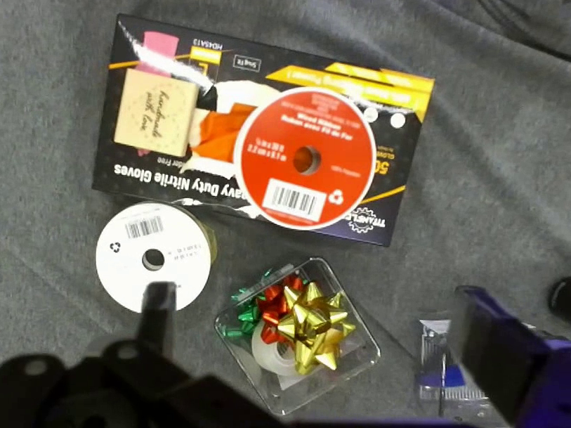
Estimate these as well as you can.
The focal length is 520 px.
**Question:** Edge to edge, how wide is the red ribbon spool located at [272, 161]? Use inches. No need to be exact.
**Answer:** 4 inches

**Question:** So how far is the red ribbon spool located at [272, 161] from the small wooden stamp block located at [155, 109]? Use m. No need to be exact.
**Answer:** 0.09 meters

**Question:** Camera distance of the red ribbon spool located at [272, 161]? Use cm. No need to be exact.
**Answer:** 37 centimeters

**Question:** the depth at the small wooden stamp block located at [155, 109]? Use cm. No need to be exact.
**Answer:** 37 centimeters

